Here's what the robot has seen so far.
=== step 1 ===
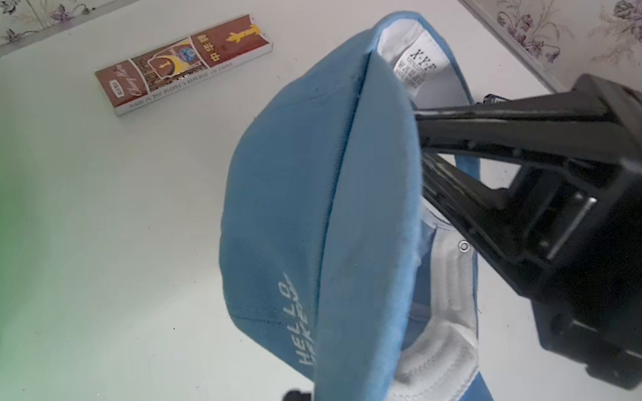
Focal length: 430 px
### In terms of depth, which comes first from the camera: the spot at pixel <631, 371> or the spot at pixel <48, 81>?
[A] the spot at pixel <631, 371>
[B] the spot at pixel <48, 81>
[A] the spot at pixel <631, 371>

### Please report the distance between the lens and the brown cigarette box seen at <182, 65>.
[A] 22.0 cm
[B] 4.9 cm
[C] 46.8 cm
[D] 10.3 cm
[C] 46.8 cm

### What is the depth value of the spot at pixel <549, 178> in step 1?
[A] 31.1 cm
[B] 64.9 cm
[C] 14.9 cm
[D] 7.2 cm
[C] 14.9 cm

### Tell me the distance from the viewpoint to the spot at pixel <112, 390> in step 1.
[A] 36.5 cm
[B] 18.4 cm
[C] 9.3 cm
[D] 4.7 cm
[A] 36.5 cm

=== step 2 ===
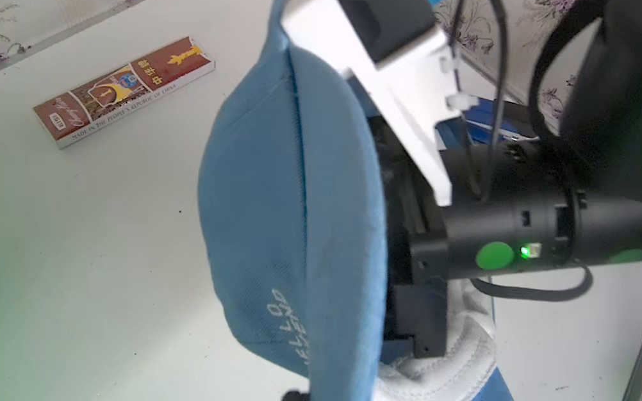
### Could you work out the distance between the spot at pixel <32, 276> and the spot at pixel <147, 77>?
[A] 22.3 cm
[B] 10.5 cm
[A] 22.3 cm

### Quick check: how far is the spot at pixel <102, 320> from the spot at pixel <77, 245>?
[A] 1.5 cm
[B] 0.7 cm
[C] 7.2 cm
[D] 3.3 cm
[C] 7.2 cm

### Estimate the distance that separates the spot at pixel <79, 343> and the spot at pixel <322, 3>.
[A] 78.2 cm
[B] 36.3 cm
[B] 36.3 cm

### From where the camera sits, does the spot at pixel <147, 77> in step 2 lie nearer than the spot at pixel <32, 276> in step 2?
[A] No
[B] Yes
[A] No

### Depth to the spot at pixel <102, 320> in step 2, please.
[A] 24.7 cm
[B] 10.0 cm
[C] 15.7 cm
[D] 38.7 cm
[D] 38.7 cm

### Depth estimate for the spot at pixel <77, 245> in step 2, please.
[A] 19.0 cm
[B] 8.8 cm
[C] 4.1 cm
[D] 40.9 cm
[D] 40.9 cm

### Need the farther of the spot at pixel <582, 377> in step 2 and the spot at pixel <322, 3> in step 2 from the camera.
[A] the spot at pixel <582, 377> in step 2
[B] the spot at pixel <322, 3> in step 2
[A] the spot at pixel <582, 377> in step 2

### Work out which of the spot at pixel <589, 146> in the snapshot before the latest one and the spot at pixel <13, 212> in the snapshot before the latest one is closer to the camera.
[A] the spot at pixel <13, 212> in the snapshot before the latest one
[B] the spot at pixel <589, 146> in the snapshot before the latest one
[B] the spot at pixel <589, 146> in the snapshot before the latest one

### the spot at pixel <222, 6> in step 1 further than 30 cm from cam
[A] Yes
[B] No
[A] Yes

